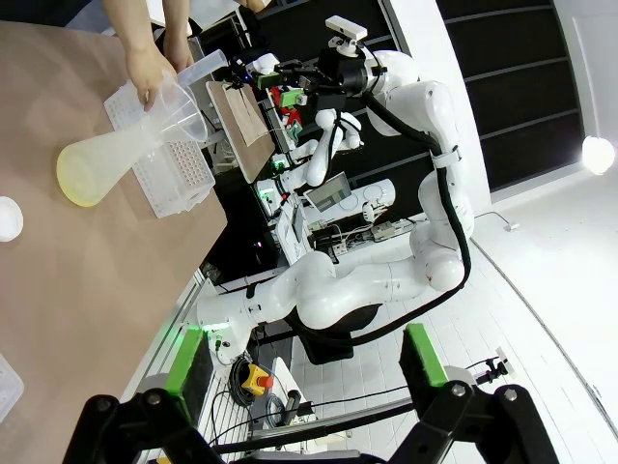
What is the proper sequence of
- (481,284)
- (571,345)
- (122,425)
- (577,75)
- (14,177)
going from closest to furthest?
(122,425)
(14,177)
(571,345)
(481,284)
(577,75)

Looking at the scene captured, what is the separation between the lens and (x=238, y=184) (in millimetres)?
2331

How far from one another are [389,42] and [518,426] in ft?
17.113

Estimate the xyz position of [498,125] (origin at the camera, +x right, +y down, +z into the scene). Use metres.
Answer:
(2.792, -1.650, 4.409)

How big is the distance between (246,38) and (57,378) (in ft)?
14.610

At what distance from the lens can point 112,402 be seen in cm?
8.7

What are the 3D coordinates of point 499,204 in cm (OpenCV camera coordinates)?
(284.4, -49.6, 463.9)

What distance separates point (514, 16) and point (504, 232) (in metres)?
3.187

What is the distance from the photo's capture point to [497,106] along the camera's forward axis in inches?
169.16

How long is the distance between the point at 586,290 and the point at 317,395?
107.65 inches

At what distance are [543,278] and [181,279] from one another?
11.649ft

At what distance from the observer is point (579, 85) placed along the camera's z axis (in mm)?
3879

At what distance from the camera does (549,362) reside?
2.175 meters

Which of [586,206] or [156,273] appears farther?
[586,206]

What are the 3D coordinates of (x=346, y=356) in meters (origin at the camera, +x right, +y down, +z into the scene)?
(0.302, 0.939, 2.660)

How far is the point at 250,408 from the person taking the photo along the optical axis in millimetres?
1019

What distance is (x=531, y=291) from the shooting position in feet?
9.628

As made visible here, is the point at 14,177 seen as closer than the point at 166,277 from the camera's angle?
Yes

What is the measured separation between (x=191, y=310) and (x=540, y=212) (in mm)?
4693

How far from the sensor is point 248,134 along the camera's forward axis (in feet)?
7.050

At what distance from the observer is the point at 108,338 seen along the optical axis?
42.7 centimetres

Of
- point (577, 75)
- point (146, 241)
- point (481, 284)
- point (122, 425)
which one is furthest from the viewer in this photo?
point (577, 75)

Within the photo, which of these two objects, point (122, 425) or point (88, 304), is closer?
point (122, 425)
